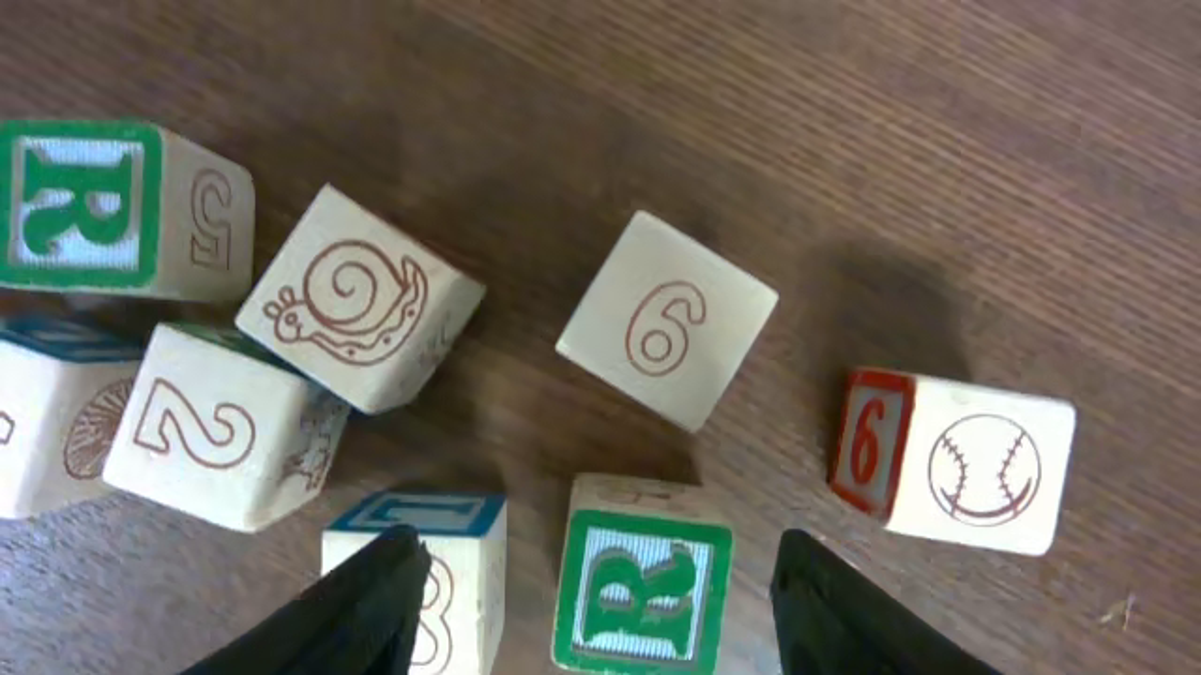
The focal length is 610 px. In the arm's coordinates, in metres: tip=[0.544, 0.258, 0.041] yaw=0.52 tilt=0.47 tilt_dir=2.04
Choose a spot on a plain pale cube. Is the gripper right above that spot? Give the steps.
Plain pale cube: pixel (672, 310)
Going straight down, the gripper lands at: (592, 534)
Offset right in the picture ~ 0.013 m
Offset up in the picture ~ 0.040 m
Picture right, in the arm's axes = (cos(yaw), sin(yaw)) = (cos(0.52), sin(0.52)) = (0.868, 0.497)
Picture up, in the arm's axes = (-sin(yaw), cos(yaw)) = (-0.497, 0.868)
Move = offset right * picture right + offset up * picture up = 0.013 * (0.868, 0.497) + 0.040 * (-0.497, 0.868) = (-0.009, 0.041) m
Goal = tip + move = (0.544, 0.258) + (-0.009, 0.041) = (0.535, 0.299) m
Distance to move = sqrt((-0.009)**2 + 0.041**2) = 0.042 m
Lined up (within 0.02 m)? 0.042 >= 0.02, so no
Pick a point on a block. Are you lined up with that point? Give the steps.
Block: pixel (126, 205)
Going straight down, the gripper lands at: (592, 534)
Offset right in the picture ~ -0.085 m
Offset up in the picture ~ 0.058 m
Picture right, in the arm's axes = (cos(yaw), sin(yaw)) = (cos(0.52), sin(0.52)) = (0.868, 0.497)
Picture up, in the arm's axes = (-sin(yaw), cos(yaw)) = (-0.497, 0.868)
Move = offset right * picture right + offset up * picture up = -0.085 * (0.868, 0.497) + 0.058 * (-0.497, 0.868) = (-0.103, 0.008) m
Goal = tip + move = (0.544, 0.258) + (-0.103, 0.008) = (0.441, 0.266) m
Distance to move = sqrt((-0.103)**2 + 0.008**2) = 0.103 m
Lined up (within 0.02 m)? 0.103 >= 0.02, so no
